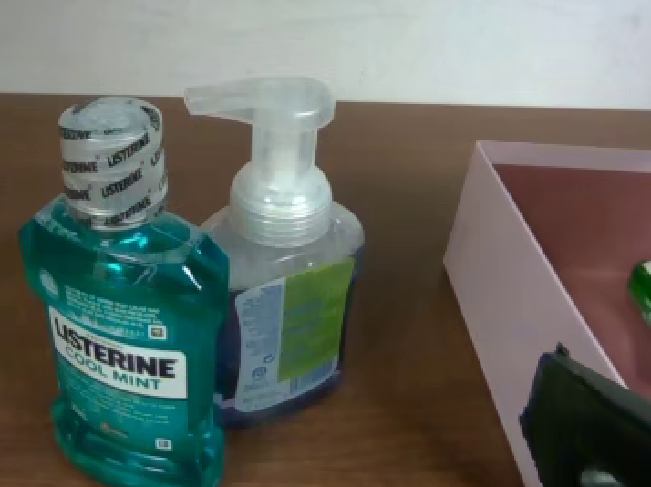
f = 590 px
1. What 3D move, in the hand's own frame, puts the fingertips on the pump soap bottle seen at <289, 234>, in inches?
right: 0.7 inches; down: 1.9 inches; forward: 5.0 inches
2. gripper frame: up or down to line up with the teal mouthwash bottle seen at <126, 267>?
down
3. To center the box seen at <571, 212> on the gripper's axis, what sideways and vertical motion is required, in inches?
right: 8.0 inches; down: 4.2 inches
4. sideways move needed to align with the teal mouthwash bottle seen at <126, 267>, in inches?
left: 1.5 inches
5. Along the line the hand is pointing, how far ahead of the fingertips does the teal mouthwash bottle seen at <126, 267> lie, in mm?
84 millimetres
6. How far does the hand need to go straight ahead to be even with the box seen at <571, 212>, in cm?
25.1 centimetres
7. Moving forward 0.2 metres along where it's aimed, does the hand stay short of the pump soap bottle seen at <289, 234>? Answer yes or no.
no
